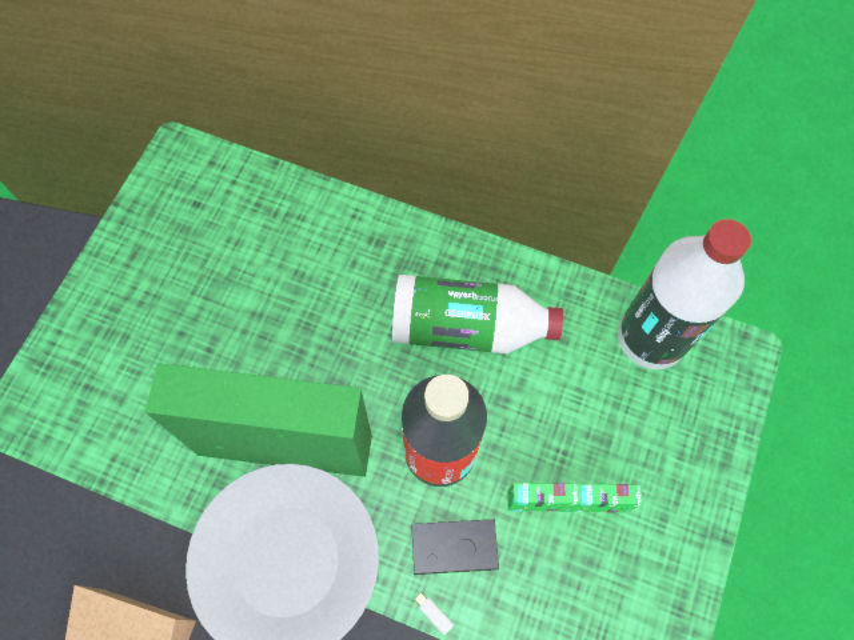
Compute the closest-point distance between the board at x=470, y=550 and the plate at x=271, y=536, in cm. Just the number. 3
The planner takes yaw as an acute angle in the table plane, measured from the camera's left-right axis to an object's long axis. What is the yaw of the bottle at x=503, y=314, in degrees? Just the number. 6
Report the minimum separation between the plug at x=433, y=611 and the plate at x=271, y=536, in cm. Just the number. 4
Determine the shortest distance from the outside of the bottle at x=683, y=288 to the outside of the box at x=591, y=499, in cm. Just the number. 12
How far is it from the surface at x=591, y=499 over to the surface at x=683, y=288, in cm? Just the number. 19
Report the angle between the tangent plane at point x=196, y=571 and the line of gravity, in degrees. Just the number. 65
